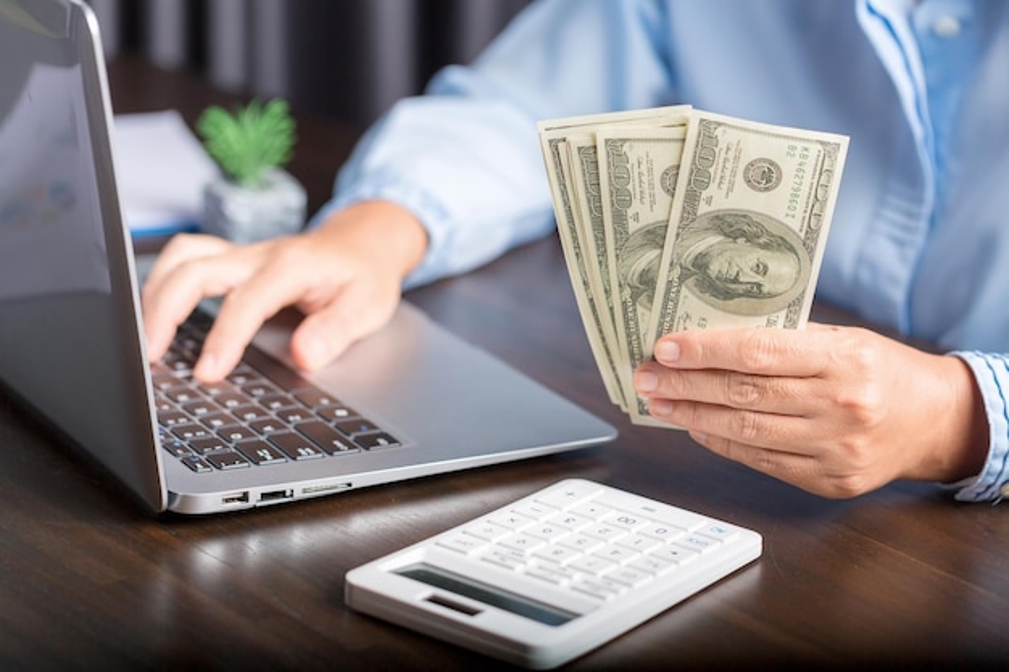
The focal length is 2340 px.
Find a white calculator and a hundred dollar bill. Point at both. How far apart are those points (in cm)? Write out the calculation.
White calculator: at (550, 572), depth ≈ 94.7 cm
Hundred dollar bill: at (745, 224), depth ≈ 105.4 cm
Difference across the image ≈ 17.1 cm
Depth difference = 105.4 - 94.7 = 10.7 cm
Distance = √(difference across the image² + depth difference²) = √(17.1² + 10.7²) = 20.2 cm
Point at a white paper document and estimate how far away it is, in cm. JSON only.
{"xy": [160, 173], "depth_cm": 156.2}
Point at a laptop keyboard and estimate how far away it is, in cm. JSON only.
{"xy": [252, 411], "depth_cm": 109.6}
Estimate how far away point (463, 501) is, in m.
1.045
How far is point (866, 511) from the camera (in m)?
1.064
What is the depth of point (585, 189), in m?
1.073
